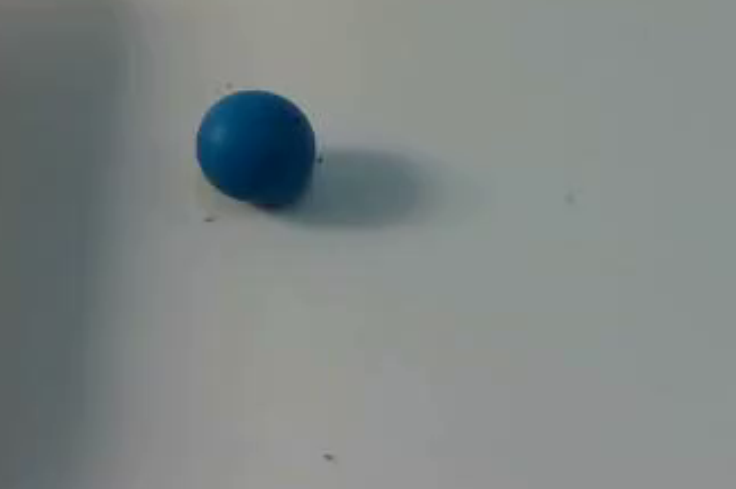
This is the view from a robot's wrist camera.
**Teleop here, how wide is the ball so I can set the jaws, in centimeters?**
Approx. 4.1 cm

